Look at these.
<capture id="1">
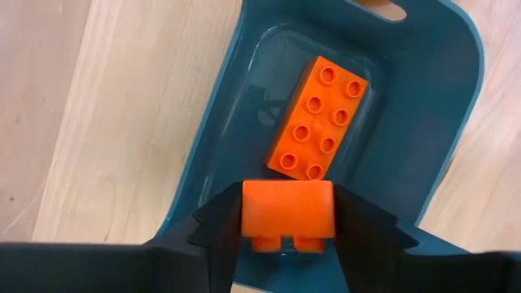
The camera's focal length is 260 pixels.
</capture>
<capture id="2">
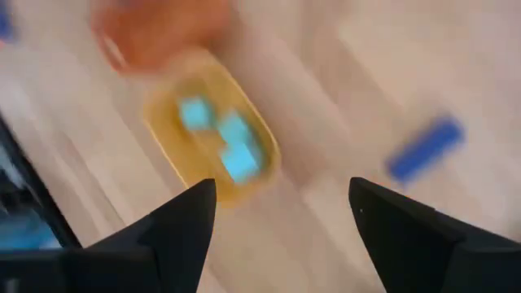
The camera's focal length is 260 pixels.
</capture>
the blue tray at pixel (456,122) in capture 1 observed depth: 112 mm
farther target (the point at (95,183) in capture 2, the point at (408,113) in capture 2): The point at (95,183) in capture 2
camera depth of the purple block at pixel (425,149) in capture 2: 224 mm
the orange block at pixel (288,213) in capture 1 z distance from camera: 90 mm
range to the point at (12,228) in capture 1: 166 mm
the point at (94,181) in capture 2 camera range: 394 mm
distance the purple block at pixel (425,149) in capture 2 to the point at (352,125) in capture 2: 63 mm
